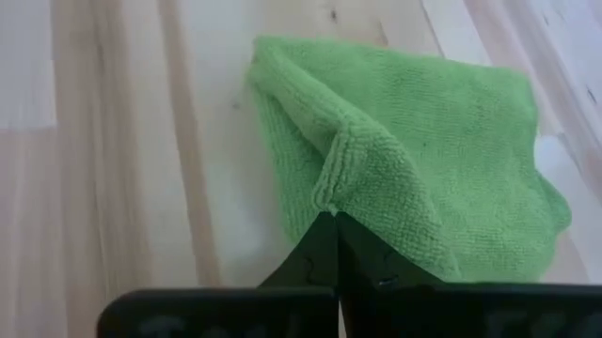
Q1. Checking: how far is the surface at x=383, y=267 from my camera right now? Measure in centimetres.
A1. I'd estimate 7 cm.

Q2. Work out how far the green towel @ x=328, y=192 is from the surface at x=68, y=120. Measure in centimetres.
A2. Roughly 11 cm.

Q3. I want to know how far the green towel @ x=328, y=192 is from the camera. Measure in centimetres.
A3. About 12 cm from the camera.

Q4. How far would I have to move to get from the surface at x=383, y=267 to the surface at x=396, y=154 in a straight line? Measure in centimetres.
A4. The distance is about 6 cm.

Q5. Estimate the distance from the camera to the surface at x=194, y=231. Measure in centimetres.
A5. It's roughly 12 cm from the lens.

Q6. What's the depth of the surface at x=73, y=130 in this frame? Measure in centimetres.
A6. Roughly 12 cm from the viewpoint.

